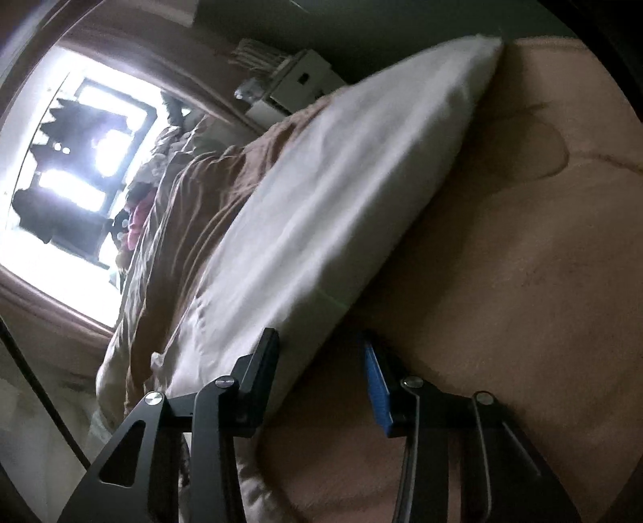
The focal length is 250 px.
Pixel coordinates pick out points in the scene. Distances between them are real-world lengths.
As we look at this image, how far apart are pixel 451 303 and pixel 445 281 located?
0.013 m

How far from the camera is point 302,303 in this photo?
0.419ft

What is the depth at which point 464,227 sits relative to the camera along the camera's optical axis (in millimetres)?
124

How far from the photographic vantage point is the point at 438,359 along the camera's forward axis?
4.31 inches

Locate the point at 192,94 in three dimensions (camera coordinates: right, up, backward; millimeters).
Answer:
(-675, 943, -979)

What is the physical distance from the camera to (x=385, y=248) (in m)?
0.127

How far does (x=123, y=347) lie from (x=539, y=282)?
1244 mm

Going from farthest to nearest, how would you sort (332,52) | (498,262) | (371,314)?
(332,52) > (371,314) > (498,262)

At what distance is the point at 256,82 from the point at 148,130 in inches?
53.70

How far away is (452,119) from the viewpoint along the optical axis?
0.365 feet

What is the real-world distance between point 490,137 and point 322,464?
226mm

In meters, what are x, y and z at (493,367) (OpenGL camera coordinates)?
(0.074, -0.040, -0.089)

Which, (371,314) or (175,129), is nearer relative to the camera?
(371,314)

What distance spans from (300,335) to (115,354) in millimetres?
1171

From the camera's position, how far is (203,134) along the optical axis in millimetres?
1173

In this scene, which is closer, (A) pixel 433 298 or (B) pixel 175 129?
(A) pixel 433 298

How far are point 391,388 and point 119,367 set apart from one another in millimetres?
1209

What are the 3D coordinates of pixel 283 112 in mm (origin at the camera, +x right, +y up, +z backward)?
(-177, 739, -1003)

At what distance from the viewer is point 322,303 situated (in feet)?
0.419

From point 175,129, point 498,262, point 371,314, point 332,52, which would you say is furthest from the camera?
point 175,129

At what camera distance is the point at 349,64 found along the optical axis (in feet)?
3.214

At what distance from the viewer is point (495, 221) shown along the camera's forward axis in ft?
0.364

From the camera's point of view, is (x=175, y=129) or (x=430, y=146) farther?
(x=175, y=129)
